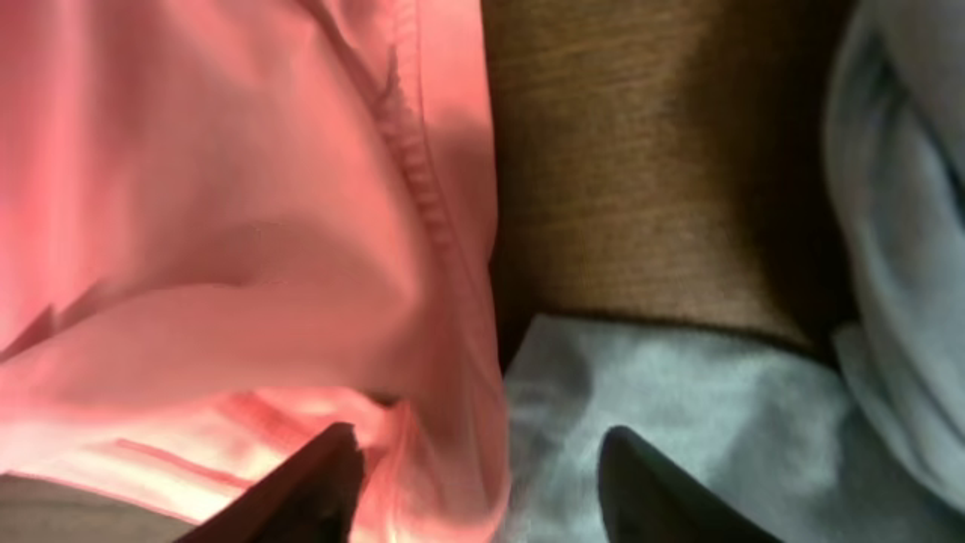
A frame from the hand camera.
**Question:** With the camera turning rightward, would whatever is at the centre of the current view leave the shot earlier or later than the pale grey-blue garment at (x=664, y=421)?
**Answer:** Earlier.

**Question:** Moving the pale grey-blue garment at (x=664, y=421) away from the photo's centre by pulling: which side is the puller on, left or right?
**Answer:** Right.

